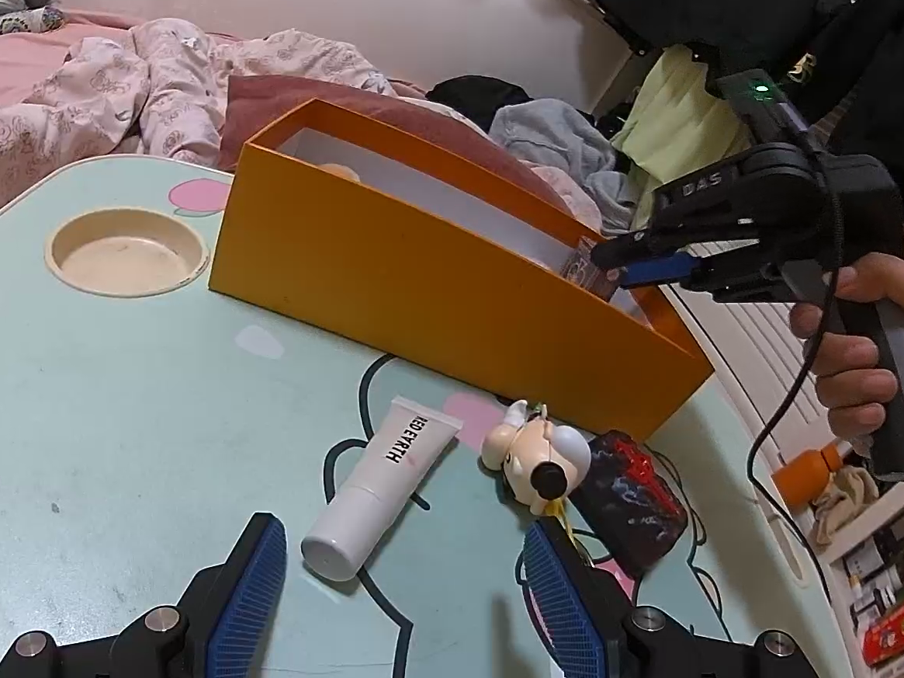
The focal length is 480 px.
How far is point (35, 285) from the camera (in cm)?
14.2
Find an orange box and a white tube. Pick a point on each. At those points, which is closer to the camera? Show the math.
Orange box: pixel (398, 259), depth ≈ 17.3 cm
White tube: pixel (411, 438), depth ≈ 15.3 cm
Comparison: 15.3 < 17.3
Closer to the camera: white tube
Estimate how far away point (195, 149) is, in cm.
38.5
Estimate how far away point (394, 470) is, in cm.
13.8
